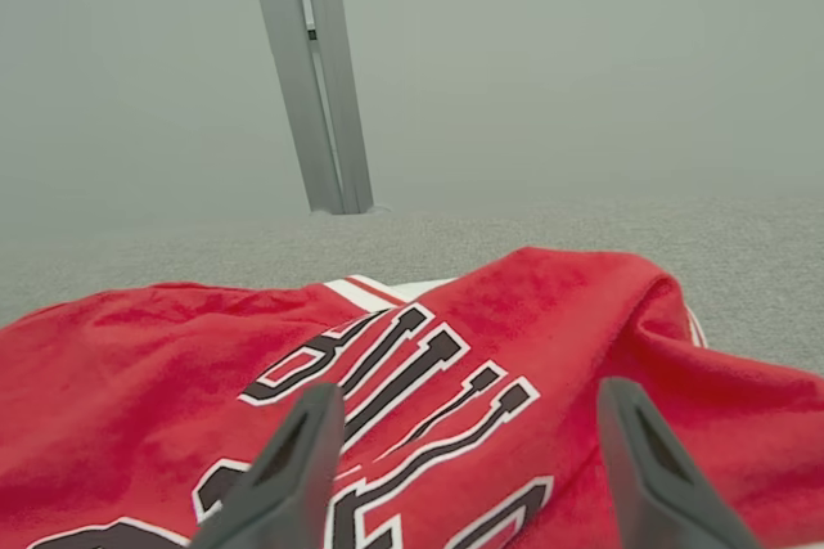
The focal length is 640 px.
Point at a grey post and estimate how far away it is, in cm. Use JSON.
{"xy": [307, 58], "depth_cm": 63.5}
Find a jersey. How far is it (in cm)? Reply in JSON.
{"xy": [73, 403], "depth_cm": 23.5}
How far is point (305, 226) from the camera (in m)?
0.407
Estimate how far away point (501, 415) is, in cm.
16.4
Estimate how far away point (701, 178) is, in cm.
69.9
